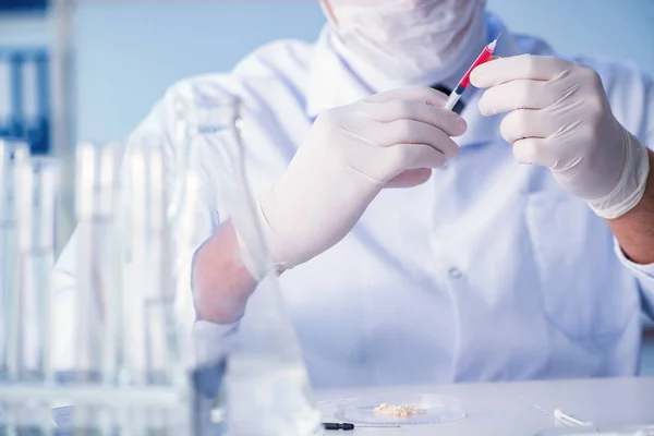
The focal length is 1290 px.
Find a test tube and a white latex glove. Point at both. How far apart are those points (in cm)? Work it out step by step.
Test tube: pixel (147, 279), depth ≈ 62.7 cm
White latex glove: pixel (354, 168), depth ≈ 99.0 cm
Gap across the image ≈ 12.8 cm
Depth gap = 99.0 - 62.7 = 36.3 cm
Straight-line distance = √(gap across the image² + depth gap²) = √(12.8² + 36.3²) = 38.5 cm
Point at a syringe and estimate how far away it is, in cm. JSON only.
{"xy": [467, 75], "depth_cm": 98.8}
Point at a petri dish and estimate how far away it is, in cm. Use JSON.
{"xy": [413, 400], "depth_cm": 87.3}
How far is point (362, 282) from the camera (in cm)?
117.3
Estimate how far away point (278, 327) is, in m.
0.655
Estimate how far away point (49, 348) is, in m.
0.642
